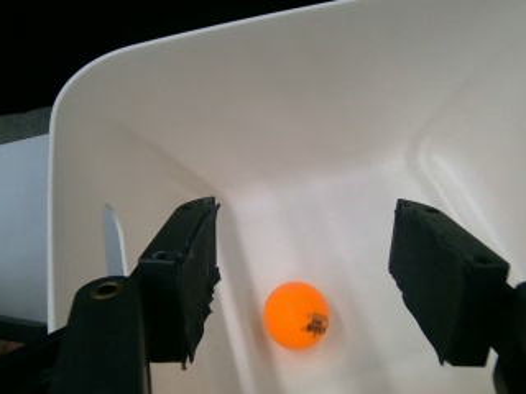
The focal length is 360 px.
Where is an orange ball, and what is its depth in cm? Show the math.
Position in the image: (298, 316)
Opposite edges: (296, 281), (296, 350)
Size in pixels = 350 - 281 = 69 px
Physical size ≈ 4.2 cm
Depth = focal length × physical size / size in pixels = 360 × 4.2 / 69 = 21.9 cm
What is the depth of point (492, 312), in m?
0.07
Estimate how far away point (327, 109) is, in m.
0.23
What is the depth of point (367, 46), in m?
0.20
